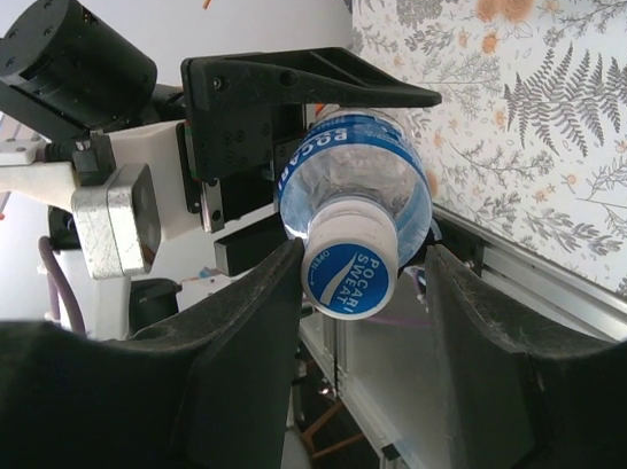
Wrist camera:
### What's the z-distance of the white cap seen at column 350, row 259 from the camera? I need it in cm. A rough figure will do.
about 13 centimeters

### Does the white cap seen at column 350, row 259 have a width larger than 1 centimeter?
yes

